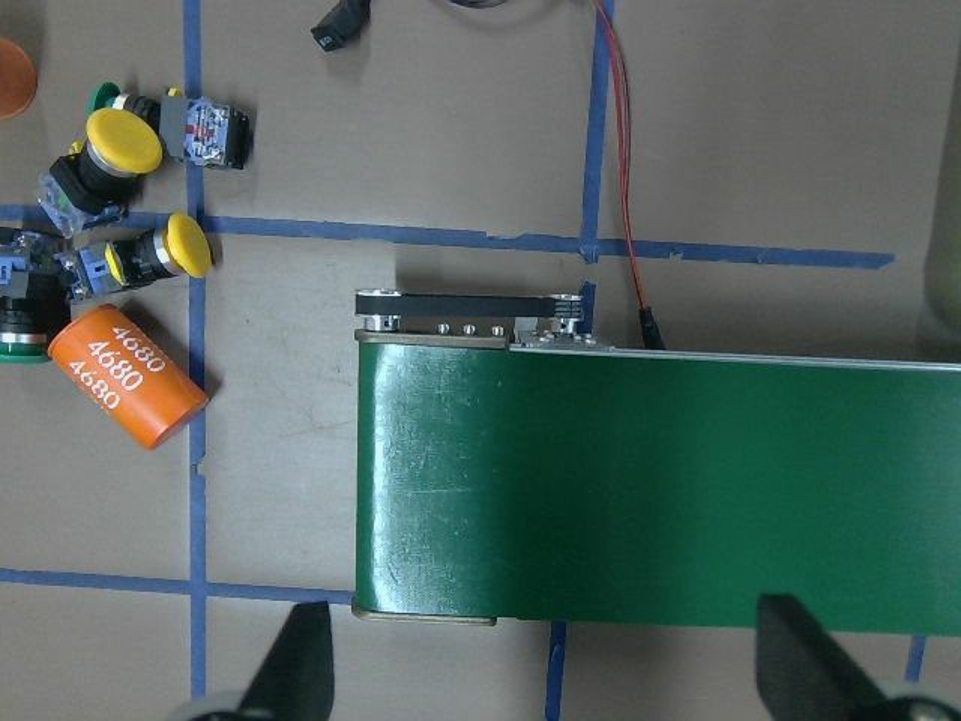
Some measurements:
alignment offset from the gripper's centerline to the yellow buttons: left: 21 centimetres / up: 15 centimetres
depth reading for the yellow buttons: 37 centimetres
